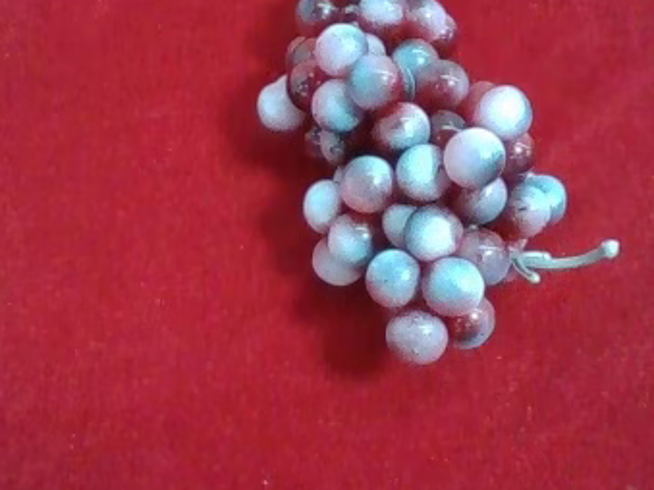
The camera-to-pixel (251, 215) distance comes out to 16.8 inches.
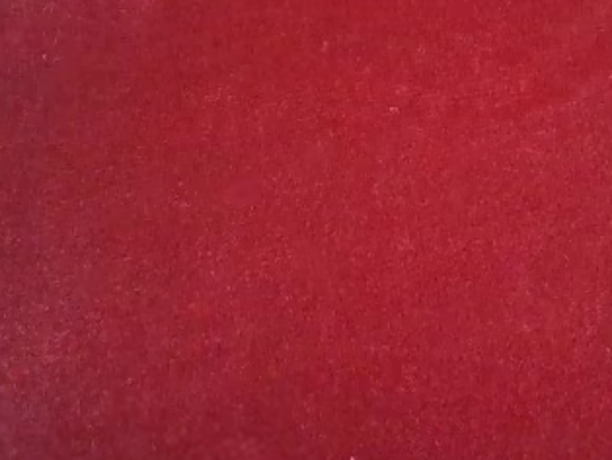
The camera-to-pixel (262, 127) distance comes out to 17.7 inches.
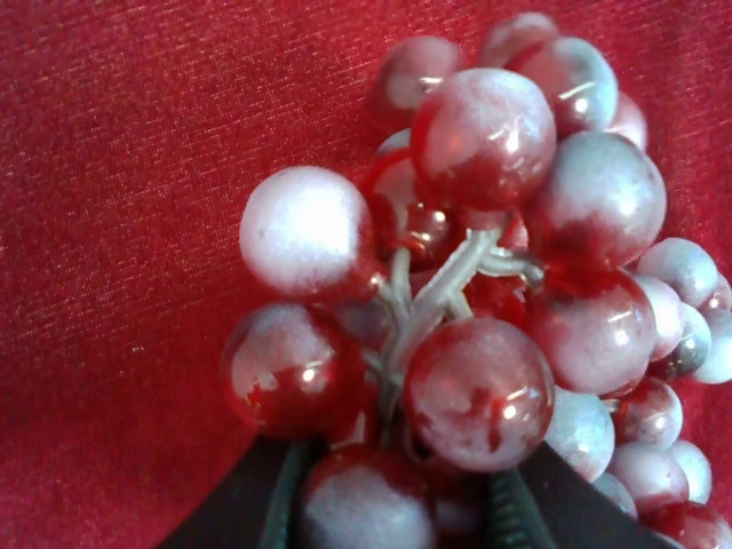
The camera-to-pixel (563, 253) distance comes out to 3.7 inches.
